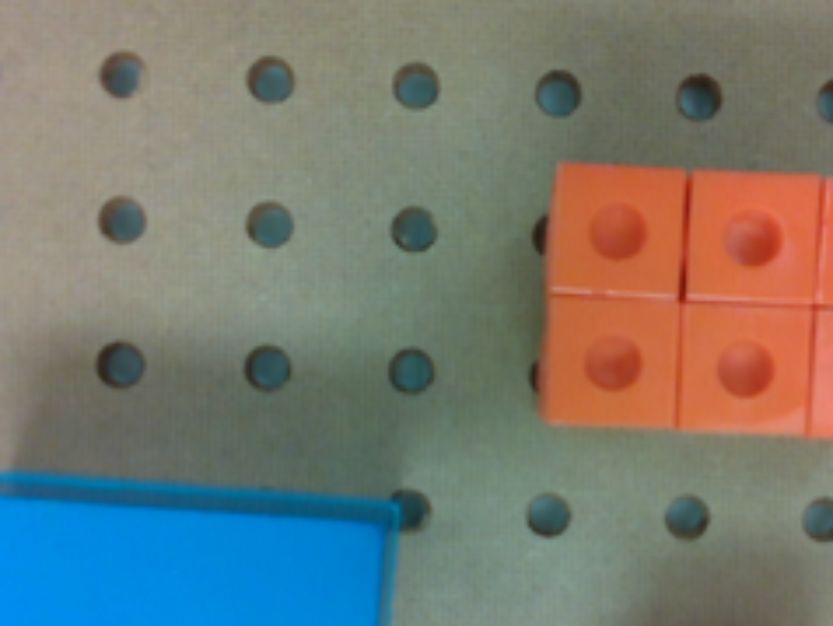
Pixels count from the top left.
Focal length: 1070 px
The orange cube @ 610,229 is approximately 19 mm in width.
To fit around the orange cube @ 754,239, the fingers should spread 18 mm.
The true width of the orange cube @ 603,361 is 19 mm.
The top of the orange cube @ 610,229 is 38 mm above the table.
